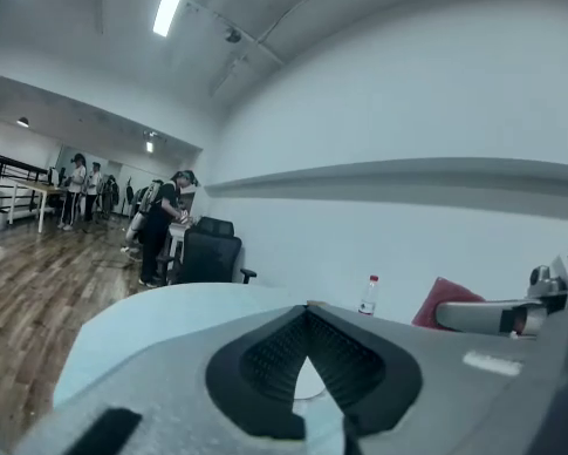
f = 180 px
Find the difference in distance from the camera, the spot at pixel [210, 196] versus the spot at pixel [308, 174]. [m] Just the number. 1.69
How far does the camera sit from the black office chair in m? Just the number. 1.51
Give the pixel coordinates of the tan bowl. Tan bowl not visible.
